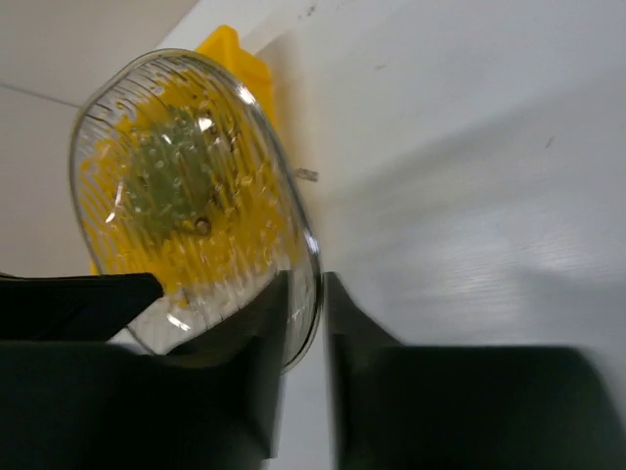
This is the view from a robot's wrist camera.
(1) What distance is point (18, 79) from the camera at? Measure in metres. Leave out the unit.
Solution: 0.641
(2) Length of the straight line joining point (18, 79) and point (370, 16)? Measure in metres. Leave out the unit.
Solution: 0.638
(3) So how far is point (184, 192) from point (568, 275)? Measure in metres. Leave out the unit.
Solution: 0.220
